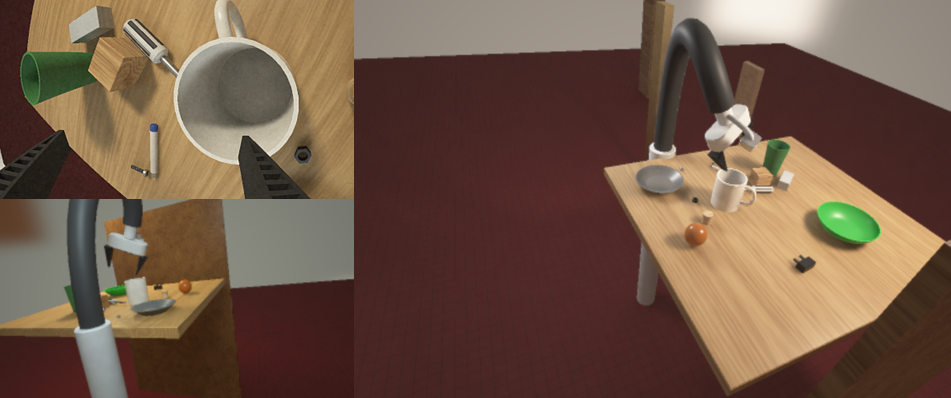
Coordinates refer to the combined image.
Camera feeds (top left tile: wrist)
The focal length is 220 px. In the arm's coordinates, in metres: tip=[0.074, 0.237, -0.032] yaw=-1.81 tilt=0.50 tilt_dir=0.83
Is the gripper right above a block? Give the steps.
Block: pixel (117, 63)
Where the gripper would land: (181, 123)
Error right in the image ≈ -0.104 m
Error up in the image ≈ 0.037 m
Image right, in the arm's axes = (cos(yaw), sin(yaw)) = (cos(-1.81), sin(-1.81)) = (-0.237, -0.972)
Image up, in the arm's axes = (-sin(yaw), cos(yaw)) = (0.972, -0.237)
Move = error right × image right + error up × image up = -0.104 × (-0.237, -0.972) + 0.037 × (0.972, -0.237) = (0.061, 0.092) m
Goal = tip + move = (0.074, 0.237) + (0.061, 0.092) = (0.135, 0.329) m
Length of the move = √(0.061² + 0.092²) = 0.110 m
Lined up (within 0.02 m)? 0.110 ≥ 0.02, so no
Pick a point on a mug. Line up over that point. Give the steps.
Mug: pixel (235, 92)
Where the gripper would land: (181, 123)
Error right in the image ≈ 0.015 m
Error up in the image ≈ 0.010 m
Image right, in the arm's axes = (cos(yaw), sin(yaw)) = (cos(-1.81), sin(-1.81)) = (-0.237, -0.972)
Image up, in the arm's axes = (-sin(yaw), cos(yaw)) = (0.972, -0.237)
Move = error right × image right + error up × image up = 0.015 × (-0.237, -0.972) + 0.010 × (0.972, -0.237) = (0.006, -0.017) m
Goal = tip + move = (0.074, 0.237) + (0.006, -0.017) = (0.080, 0.220) m
Length of the move = √(0.006² + (-0.017)²) = 0.018 m
Already lined up (within 0.02 m)? 0.018 < 0.02, so yes
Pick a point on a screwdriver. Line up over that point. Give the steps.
Screwdriver: pixel (148, 44)
Where the gripper would land: (181, 123)
Error right in the image ≈ -0.080 m
Error up in the image ≈ 0.058 m
Image right, in the arm's axes = (cos(yaw), sin(yaw)) = (cos(-1.81), sin(-1.81)) = (-0.237, -0.972)
Image up, in the arm's axes = (-sin(yaw), cos(yaw)) = (0.972, -0.237)
Move = error right × image right + error up × image up = -0.080 × (-0.237, -0.972) + 0.058 × (0.972, -0.237) = (0.075, 0.064) m
Goal = tip + move = (0.074, 0.237) + (0.075, 0.064) = (0.149, 0.301) m
Length of the move = √(0.075² + 0.064²) = 0.099 m
Already lined up (within 0.02 m)? 0.099 ≥ 0.02, so no
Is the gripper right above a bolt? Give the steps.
Bolt: pixel (141, 170)
Where the gripper would land: (181, 123)
Error right in the image ≈ -0.113 m
Error up in the image ≈ -0.120 m
Image right, in the arm's axes = (cos(yaw), sin(yaw)) = (cos(-1.81), sin(-1.81)) = (-0.237, -0.972)
Image up, in the arm's axes = (-sin(yaw), cos(yaw)) = (0.972, -0.237)
Move = error right × image right + error up × image up = -0.113 × (-0.237, -0.972) + (-0.120) × (0.972, -0.237) = (-0.090, 0.138) m
Goal = tip + move = (0.074, 0.237) + (-0.090, 0.138) = (-0.016, 0.375) m
Length of the move = √((-0.090)² + 0.138²) = 0.165 m
Lined up (within 0.02 m)? 0.165 ≥ 0.02, so no
